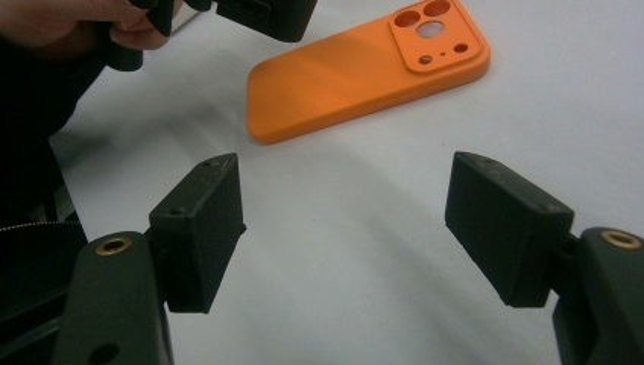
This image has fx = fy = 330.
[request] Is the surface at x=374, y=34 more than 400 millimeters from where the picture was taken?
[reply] No.
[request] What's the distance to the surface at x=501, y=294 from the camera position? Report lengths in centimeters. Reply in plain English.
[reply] The surface at x=501, y=294 appears at a camera distance of 7.9 centimeters.
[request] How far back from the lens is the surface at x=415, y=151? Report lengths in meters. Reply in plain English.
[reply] The depth of the surface at x=415, y=151 is 0.178 meters.
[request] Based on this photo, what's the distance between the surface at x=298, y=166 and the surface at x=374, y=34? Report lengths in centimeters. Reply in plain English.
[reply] Straight-line distance, the surface at x=298, y=166 to the surface at x=374, y=34: 10.5 centimeters.
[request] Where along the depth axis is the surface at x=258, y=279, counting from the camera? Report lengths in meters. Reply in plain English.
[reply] The surface at x=258, y=279 is at a depth of 0.169 meters.
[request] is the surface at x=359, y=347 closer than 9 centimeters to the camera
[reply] No.
